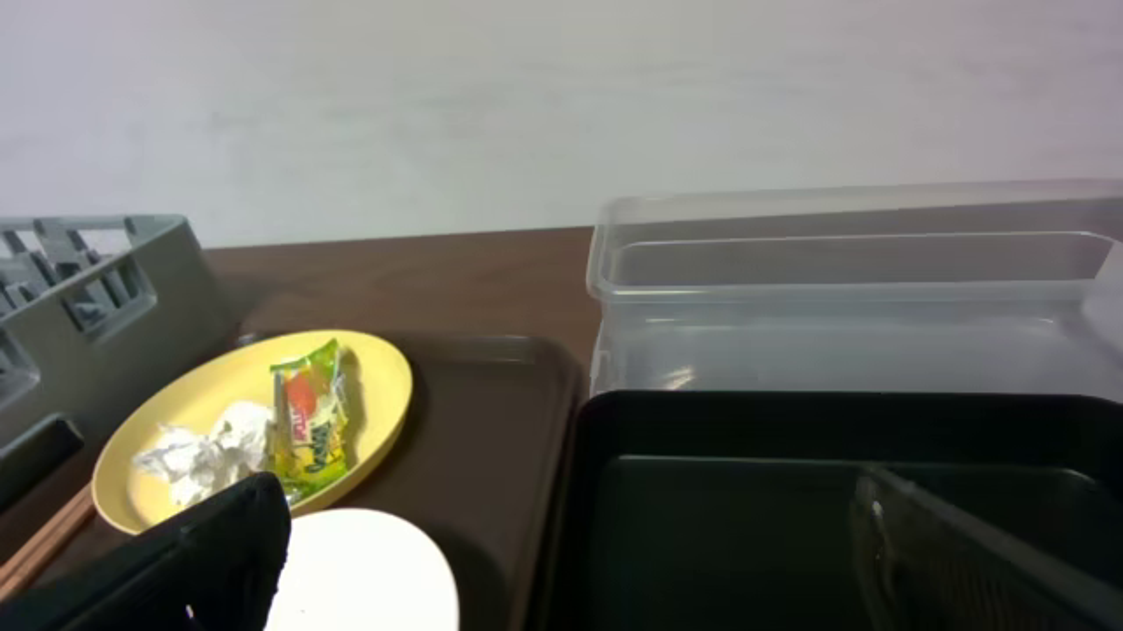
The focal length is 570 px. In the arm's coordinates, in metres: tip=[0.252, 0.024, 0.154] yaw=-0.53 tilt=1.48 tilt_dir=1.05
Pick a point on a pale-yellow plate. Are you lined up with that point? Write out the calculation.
Pale-yellow plate: pixel (232, 379)
Spot straight below the gripper: below the picture
Error right in the picture ≈ -0.254 m
Error up in the picture ≈ 0.263 m
Picture right, in the arm's axes = (cos(yaw), sin(yaw)) = (cos(-0.53), sin(-0.53)) = (0.863, -0.506)
Picture up, in the arm's axes = (-sin(yaw), cos(yaw)) = (0.506, 0.863)
Move = error right · picture right + error up · picture up = -0.254 · (0.863, -0.506) + 0.263 · (0.506, 0.863) = (-0.086, 0.355) m
Goal = tip + move = (0.252, 0.024) + (-0.086, 0.355) = (0.166, 0.379) m
Distance to move = √((-0.086)² + 0.355²) = 0.365 m
Lined up (within 0.02 m)? 0.365 ≥ 0.02, so no
